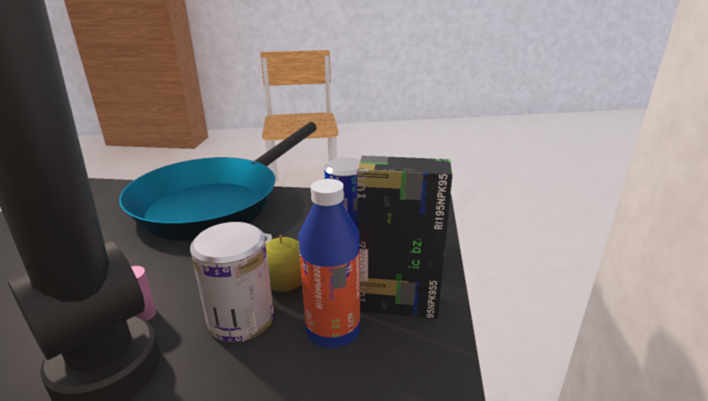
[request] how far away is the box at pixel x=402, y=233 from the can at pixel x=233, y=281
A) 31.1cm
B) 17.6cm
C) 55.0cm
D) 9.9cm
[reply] B) 17.6cm
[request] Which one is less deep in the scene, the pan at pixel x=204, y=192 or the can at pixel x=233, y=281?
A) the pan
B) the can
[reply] B) the can
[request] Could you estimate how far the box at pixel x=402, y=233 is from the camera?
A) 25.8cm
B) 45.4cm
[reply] B) 45.4cm
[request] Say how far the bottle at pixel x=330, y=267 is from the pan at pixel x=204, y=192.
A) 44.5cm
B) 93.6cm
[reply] A) 44.5cm
